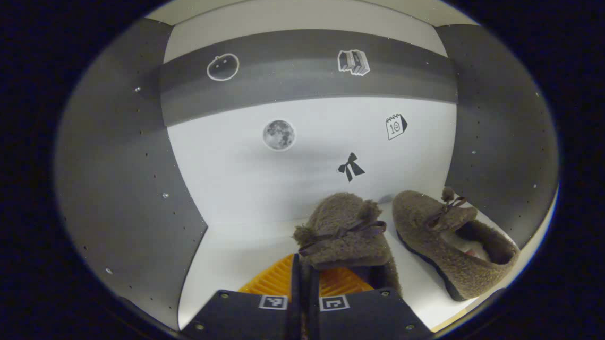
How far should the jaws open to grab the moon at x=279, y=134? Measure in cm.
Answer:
4.4 centimeters
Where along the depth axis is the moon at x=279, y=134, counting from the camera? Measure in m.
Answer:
0.219 meters
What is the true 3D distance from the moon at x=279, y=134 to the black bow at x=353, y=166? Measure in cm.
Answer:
12.2 centimeters
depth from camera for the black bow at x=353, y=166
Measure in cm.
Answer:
24.9 centimeters
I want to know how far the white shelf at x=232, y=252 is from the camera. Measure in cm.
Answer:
21.3 centimeters
